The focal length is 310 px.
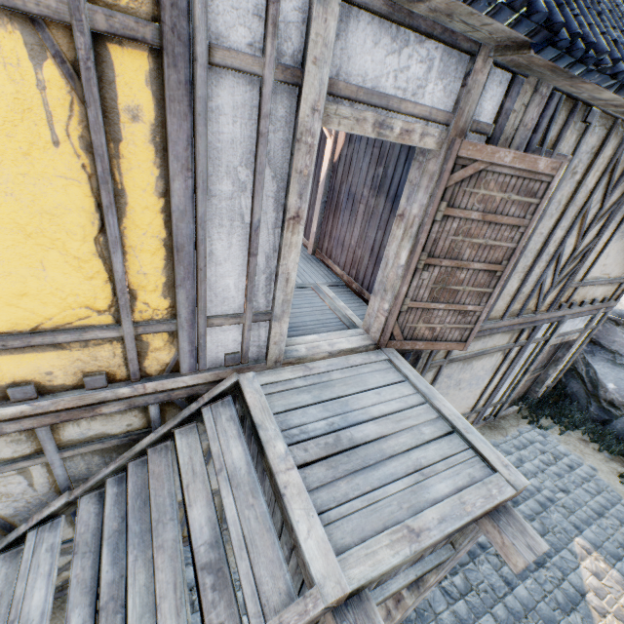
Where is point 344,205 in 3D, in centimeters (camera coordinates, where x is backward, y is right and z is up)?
(-520, 54, 178)

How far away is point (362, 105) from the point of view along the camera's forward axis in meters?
2.22

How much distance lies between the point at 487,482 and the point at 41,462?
3586mm

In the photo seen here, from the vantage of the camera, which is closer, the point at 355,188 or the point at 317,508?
the point at 317,508

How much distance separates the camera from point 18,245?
1798 mm

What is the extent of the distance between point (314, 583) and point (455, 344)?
119 inches

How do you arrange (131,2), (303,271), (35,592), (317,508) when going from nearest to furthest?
(131,2) < (317,508) < (35,592) < (303,271)

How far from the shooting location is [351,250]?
203 inches

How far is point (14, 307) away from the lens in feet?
6.41

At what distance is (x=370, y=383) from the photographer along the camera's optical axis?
317cm

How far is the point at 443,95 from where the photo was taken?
245cm

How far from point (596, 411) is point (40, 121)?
11.0 meters

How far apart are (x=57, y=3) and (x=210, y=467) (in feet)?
12.7

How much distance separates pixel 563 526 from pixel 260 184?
7362mm

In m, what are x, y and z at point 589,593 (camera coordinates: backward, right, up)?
(-4.62, 4.11, -4.17)

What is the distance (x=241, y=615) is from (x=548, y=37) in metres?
3.88

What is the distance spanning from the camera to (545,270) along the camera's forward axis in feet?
15.1

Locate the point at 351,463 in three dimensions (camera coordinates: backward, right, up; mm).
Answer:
(-2361, 299, -1147)

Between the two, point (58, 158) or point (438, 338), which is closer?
point (58, 158)

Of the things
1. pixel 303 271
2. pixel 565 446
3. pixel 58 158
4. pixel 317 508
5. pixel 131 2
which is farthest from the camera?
pixel 565 446

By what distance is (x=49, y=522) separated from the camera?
2.74 metres

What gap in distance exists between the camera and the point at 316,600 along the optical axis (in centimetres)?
162

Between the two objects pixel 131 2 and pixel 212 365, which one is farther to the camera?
pixel 212 365
